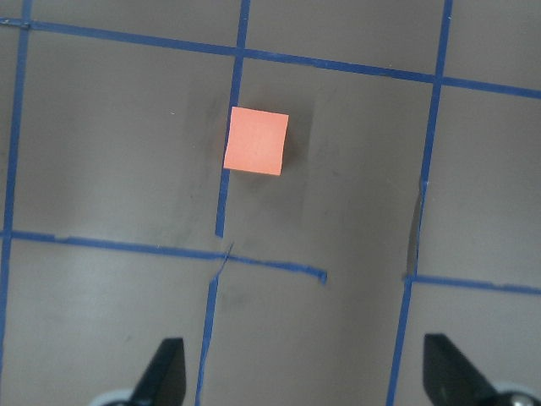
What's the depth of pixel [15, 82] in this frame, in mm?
444 mm from the camera.
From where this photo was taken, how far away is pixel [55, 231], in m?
About 0.46 m.
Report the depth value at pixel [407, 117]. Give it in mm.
Roughly 471 mm.
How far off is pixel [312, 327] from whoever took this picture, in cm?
Maybe 49 cm.
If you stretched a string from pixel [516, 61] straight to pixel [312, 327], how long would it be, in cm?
Around 41 cm, point to point.
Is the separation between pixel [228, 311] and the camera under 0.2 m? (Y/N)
N.
